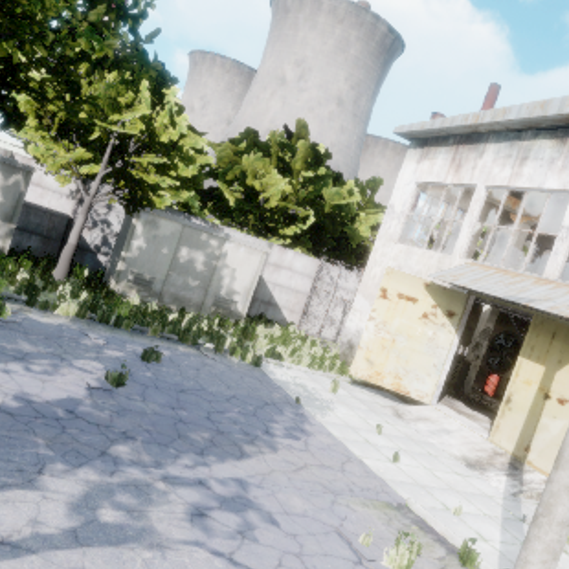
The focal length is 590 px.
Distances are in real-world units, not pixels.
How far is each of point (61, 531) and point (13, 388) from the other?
418 centimetres

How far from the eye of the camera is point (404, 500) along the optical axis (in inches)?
432

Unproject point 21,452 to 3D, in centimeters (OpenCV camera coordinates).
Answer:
(-347, 221, 790)

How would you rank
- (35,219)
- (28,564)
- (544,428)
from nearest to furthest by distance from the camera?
1. (28,564)
2. (544,428)
3. (35,219)

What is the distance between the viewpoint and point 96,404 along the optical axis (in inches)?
413

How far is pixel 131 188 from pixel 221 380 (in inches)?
323

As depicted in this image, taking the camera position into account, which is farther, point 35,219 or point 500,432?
point 35,219

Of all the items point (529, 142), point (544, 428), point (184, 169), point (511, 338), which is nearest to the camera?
point (544, 428)

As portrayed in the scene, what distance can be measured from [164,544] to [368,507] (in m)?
4.29

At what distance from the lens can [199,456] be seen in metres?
9.77

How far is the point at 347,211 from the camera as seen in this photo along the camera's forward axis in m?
31.1

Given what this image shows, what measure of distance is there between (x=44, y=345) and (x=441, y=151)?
1624cm

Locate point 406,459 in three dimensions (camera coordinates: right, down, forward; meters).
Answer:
(2.86, 4.07, 13.63)

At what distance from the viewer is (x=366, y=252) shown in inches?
1292

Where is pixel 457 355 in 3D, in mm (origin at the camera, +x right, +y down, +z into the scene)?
(8197, 3308, 27440)

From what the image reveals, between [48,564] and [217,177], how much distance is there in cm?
2488

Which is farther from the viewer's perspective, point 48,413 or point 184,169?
point 184,169

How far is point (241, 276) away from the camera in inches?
930

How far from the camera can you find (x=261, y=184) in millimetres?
26752

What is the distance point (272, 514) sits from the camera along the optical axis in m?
8.54

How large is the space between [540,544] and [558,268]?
1066cm

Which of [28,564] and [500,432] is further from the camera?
[500,432]

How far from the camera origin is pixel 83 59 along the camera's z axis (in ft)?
28.4
